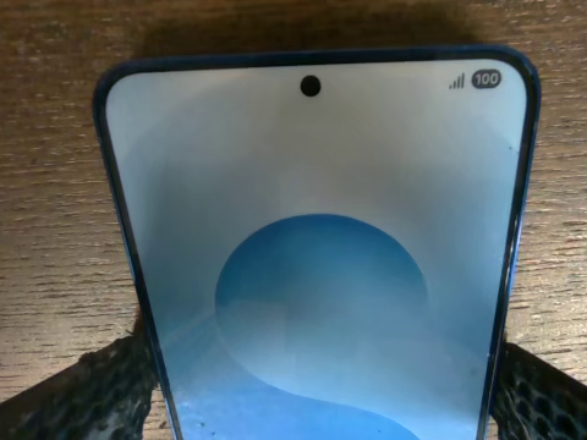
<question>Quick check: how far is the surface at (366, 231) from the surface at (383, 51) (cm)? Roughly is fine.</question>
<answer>Roughly 3 centimetres.</answer>
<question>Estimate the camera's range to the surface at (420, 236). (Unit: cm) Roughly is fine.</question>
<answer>It's 7 centimetres away.</answer>
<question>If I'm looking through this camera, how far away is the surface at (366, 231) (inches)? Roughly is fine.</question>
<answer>3 inches, roughly.</answer>
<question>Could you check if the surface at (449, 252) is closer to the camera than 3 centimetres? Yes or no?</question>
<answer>no</answer>
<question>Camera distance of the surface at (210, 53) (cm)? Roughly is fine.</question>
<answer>The depth is 8 centimetres.</answer>
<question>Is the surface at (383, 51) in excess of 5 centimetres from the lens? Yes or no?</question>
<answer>yes</answer>
